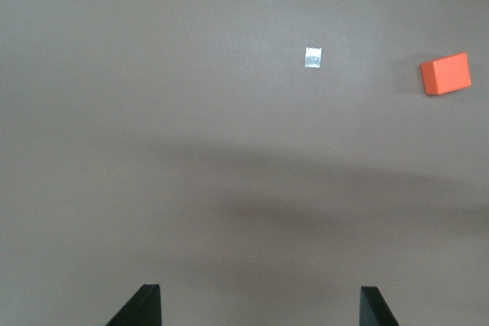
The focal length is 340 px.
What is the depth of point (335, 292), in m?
0.62
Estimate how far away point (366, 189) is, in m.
0.58
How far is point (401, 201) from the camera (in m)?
0.58
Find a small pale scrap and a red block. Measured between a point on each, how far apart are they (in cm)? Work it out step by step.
Small pale scrap: pixel (311, 52), depth ≈ 52.7 cm
Red block: pixel (446, 74), depth ≈ 48.8 cm
Gap in the image plane ≈ 19.7 cm
Depth gap = 52.7 − 48.8 = 3.9 cm
Distance = √(gap in the image plane² + depth gap²) = √(19.7² + 3.9²) = 20.1 cm
